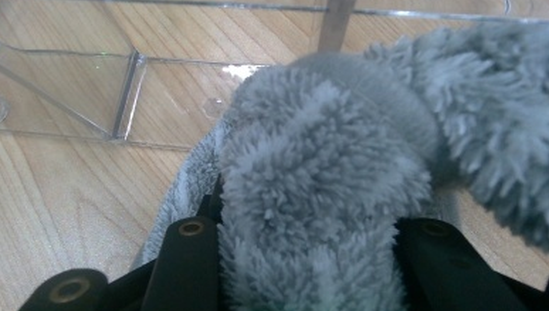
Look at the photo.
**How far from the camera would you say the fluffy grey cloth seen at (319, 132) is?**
7.2 centimeters

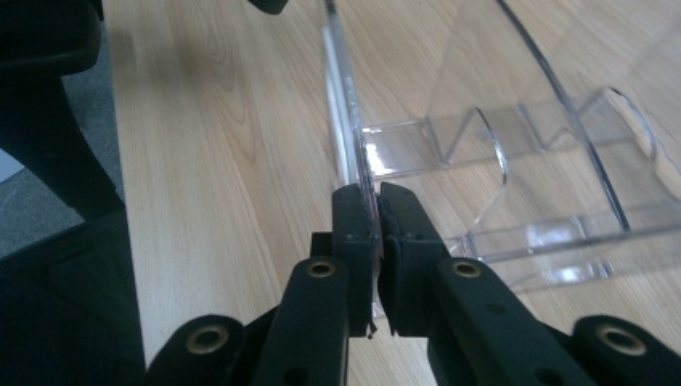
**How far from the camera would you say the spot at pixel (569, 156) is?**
26.3 centimeters

